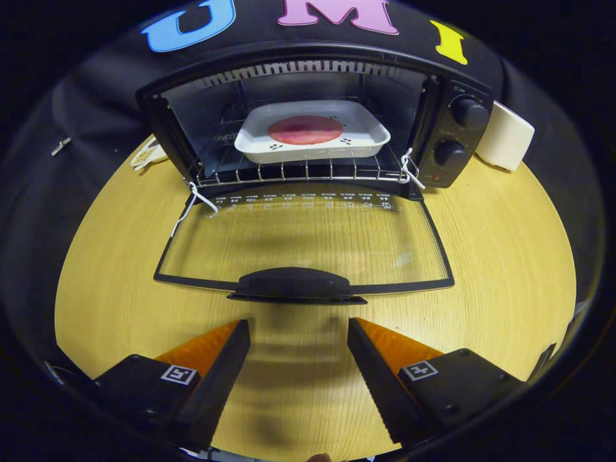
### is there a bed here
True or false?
false

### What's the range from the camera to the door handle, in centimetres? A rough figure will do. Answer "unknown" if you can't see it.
20 cm

